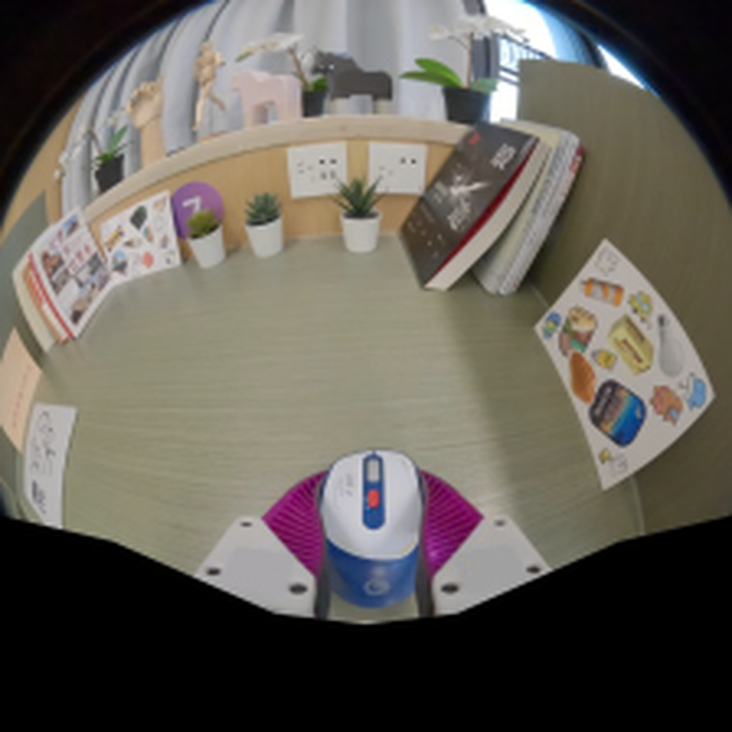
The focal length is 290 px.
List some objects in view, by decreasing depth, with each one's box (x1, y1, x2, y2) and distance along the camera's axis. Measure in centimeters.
1. small potted succulent: [245, 193, 284, 258]; 36.4 cm
2. small potted succulent: [186, 209, 225, 268]; 36.3 cm
3. small potted succulent: [333, 176, 382, 252]; 35.9 cm
4. white power outlet: [369, 144, 428, 196]; 35.5 cm
5. white power outlet: [288, 144, 346, 199]; 34.9 cm
6. purple round disc: [170, 183, 222, 239]; 34.5 cm
7. black hardcover book: [402, 121, 536, 288]; 25.7 cm

